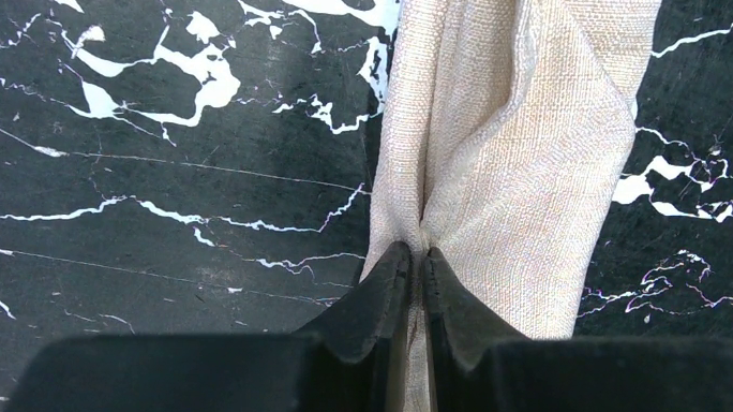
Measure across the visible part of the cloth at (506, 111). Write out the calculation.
Real span ≈ 7.9 cm
Endpoints: (390, 83), (632, 142)
Span in pixels = √((632 - 390)² + (142 - 83)²) = 249 px
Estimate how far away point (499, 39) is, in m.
0.133
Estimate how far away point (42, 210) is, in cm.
12.8
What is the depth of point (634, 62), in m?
0.139
